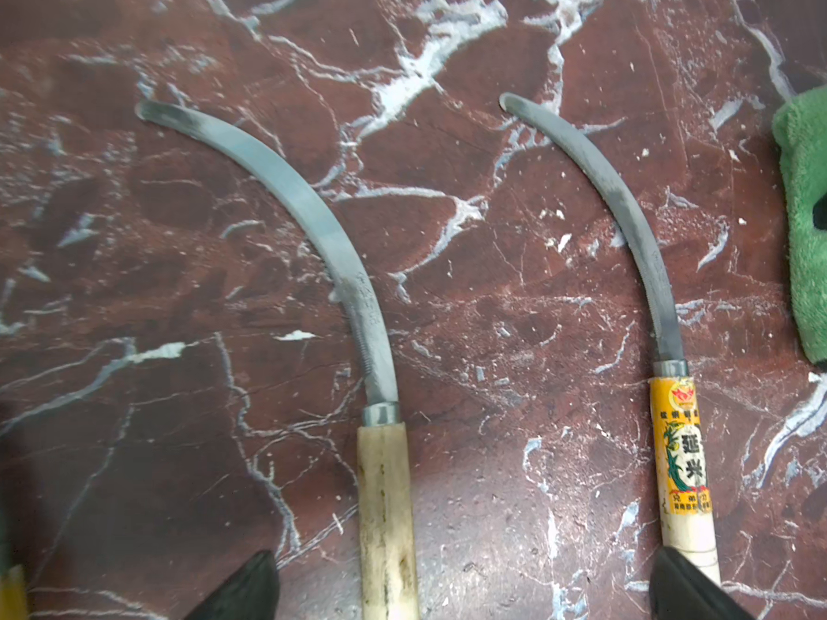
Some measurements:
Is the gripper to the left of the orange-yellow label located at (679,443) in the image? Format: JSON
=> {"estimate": true}
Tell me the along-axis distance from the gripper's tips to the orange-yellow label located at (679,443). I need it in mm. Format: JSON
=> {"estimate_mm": 89}
